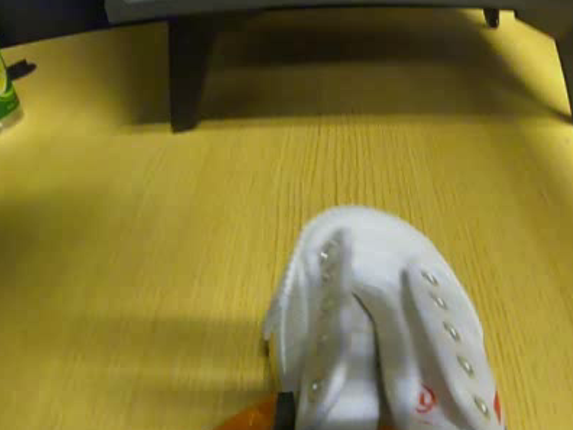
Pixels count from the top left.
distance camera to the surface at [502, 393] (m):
0.185
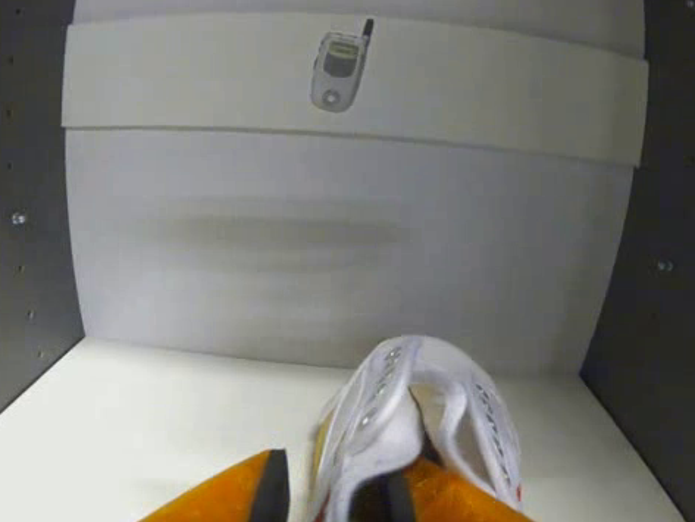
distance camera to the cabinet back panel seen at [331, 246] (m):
0.272
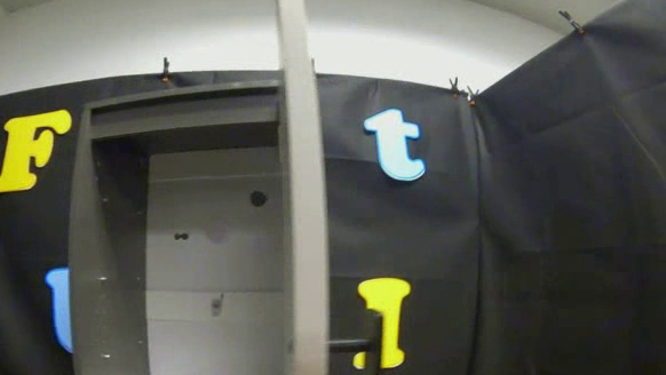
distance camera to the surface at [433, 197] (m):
1.152
